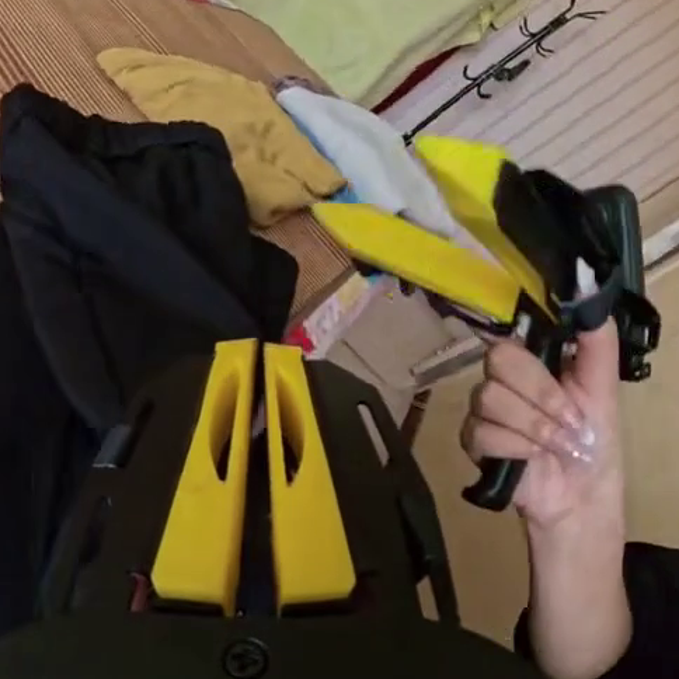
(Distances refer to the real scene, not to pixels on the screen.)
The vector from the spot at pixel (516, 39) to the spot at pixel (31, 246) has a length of 280 cm.
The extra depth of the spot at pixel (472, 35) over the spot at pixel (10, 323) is 170 cm.
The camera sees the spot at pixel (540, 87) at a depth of 207 cm.
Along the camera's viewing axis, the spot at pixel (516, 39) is 194 cm out.
